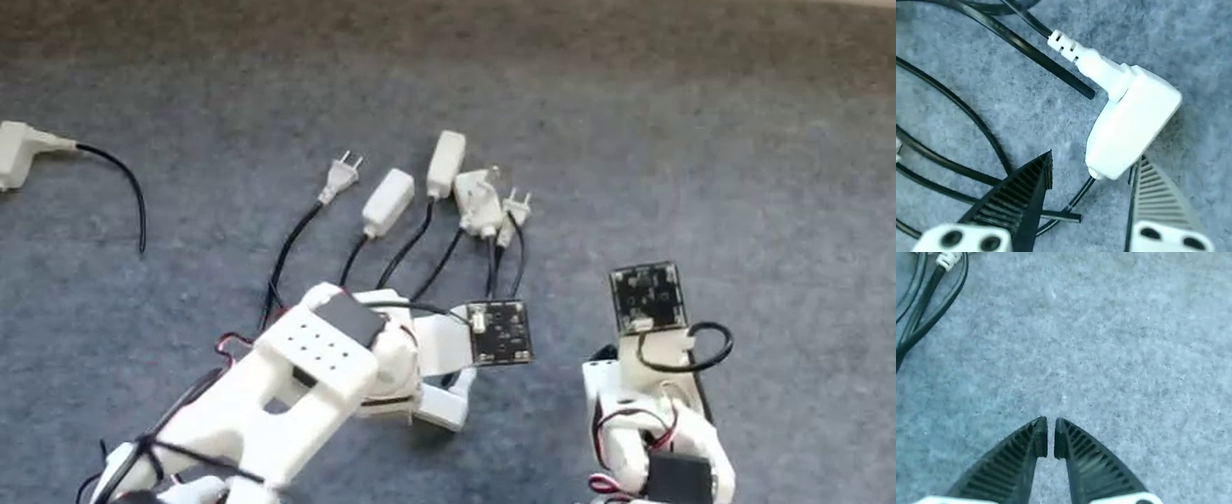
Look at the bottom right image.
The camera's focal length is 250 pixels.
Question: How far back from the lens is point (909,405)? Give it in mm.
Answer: Approximately 142 millimetres

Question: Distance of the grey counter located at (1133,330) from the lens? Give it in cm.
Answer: Approximately 17.4 centimetres

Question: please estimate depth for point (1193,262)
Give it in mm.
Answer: Approximately 200 millimetres

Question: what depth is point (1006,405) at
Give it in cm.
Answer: Approximately 14.8 centimetres

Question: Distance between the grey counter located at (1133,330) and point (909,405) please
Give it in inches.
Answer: Approximately 5.8 inches

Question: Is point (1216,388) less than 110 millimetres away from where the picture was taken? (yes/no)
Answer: No

